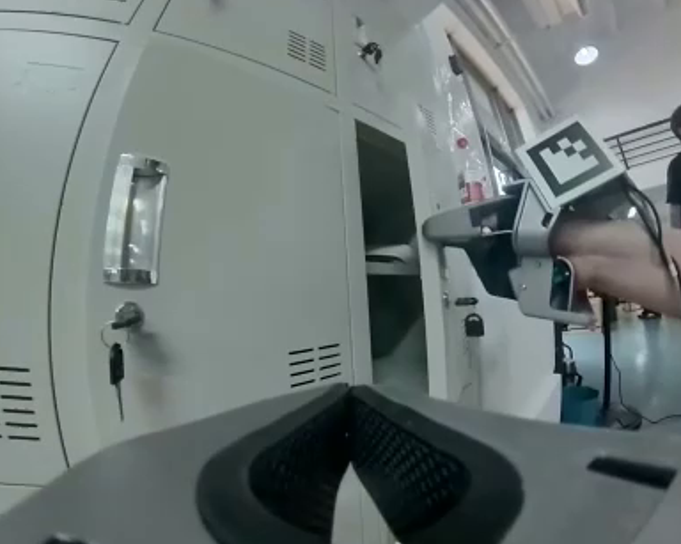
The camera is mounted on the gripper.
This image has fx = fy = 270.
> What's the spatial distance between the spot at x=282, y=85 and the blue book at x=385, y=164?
not found
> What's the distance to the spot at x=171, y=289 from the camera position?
around 20.8 cm
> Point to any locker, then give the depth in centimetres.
x=387, y=252, 37.6 cm
